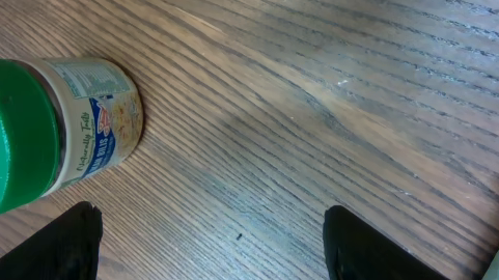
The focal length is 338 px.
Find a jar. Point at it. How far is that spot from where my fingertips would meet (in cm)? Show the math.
Where the fingertips would meet: pixel (218, 221), depth ≈ 9.5 cm
Jar: pixel (4, 137), depth ≈ 12.1 cm
Forward = object depth - fingertip depth = 12.1 - 9.5 = 2.6 cm
Right of the fingertips ≈ -7.8 cm
Down from the fingertips ≈ -2.1 cm
Straight-line distance = √(forward² + right² + down²) = √(2.6² + (-7.8)² + (-2.1)²) = 8.5 cm
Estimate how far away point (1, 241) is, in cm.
27.0
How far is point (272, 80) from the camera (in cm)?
16.6
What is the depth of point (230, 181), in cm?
18.1
